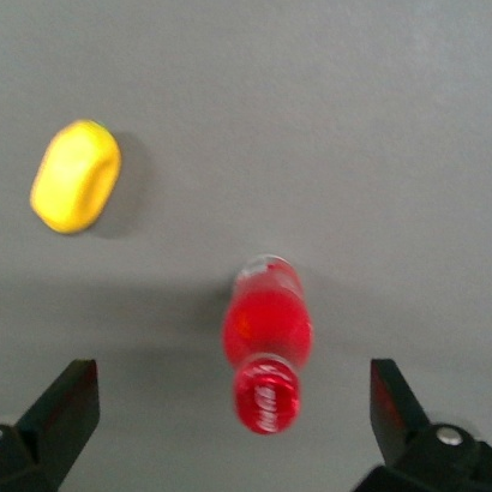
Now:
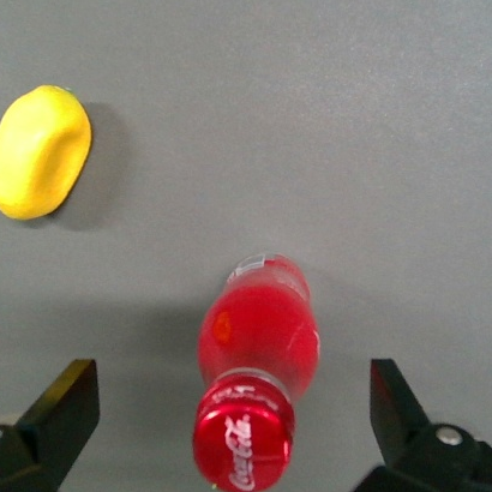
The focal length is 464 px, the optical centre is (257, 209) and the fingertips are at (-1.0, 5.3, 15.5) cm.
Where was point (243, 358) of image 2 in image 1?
[261, 347]
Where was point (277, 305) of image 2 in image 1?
[282, 306]
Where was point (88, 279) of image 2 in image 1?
[118, 277]
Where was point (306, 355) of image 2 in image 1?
[304, 342]
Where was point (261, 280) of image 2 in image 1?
[267, 285]
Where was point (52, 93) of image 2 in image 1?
[90, 128]
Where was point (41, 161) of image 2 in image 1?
[83, 186]
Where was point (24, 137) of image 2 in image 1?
[69, 167]
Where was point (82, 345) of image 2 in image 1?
[114, 328]
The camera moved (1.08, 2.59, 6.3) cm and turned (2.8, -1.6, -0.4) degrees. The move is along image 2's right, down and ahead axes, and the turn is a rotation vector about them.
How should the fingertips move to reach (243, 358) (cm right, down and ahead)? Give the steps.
In image 1: (261, 347)
Lens distortion: small
Without the rotation = (261, 347) rotated by (-2.8, 1.6, 0.4) degrees = (273, 372)
Disparity in x = 273 - 243 = 30 px
Pixels from centre = 273 - 257 = 16 px
Depth = (focal length * move right - pixels from centre * move ahead) / disparity = (464 * 1.08 - 16 * 6.3) / 30 = (501.12 - 100.8) / 30 = 400.32 / 30 = 13.3 cm
Right of the camera = (x - centre x) * depth / focal length = (243 - 257) * 13.3 / 464 = -0.4 cm
Down from the camera = (y - centre y) * depth / focal length = (358 - 209) * 13.3 / 464 = 4.3 cm
Offset = (right, down, depth) - fingertips = (-0.4, 4.3, 13.3) - (-1.0, 5.3, 15.5) = (0.6, -1.0, -2.2) cm
If I closed now, would that point be between the fingertips? maybe
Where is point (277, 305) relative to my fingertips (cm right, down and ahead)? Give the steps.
In image 1: (282, 306)
Lens distortion: small
Without the rotation = (282, 306) rotated by (-2.8, 1.6, 0.4) degrees = (295, 330)
Disparity in y = 330 - 305 = 25 px
Pixels from centre = 330 - 209 = 121 px
Depth = (focal length * move down - pixels from centre * move ahead) / disparity = (464 * 2.59 - 121 * 6.3) / 25 = (1201.76 - 762.3) / 25 = 439.46 / 25 = 17.6 cm
Right of the camera = (x - centre x) * depth / focal length = (277 - 257) * 17.6 / 464 = 0.8 cm
Down from the camera = (y - centre y) * depth / focal length = (305 - 209) * 17.6 / 464 = 3.6 cm
Offset = (right, down, depth) - fingertips = (0.8, 3.6, 17.6) - (-1.0, 5.3, 15.5) = (1.8, -1.7, 2.1) cm
If I closed now, would that point be between the fingertips? no
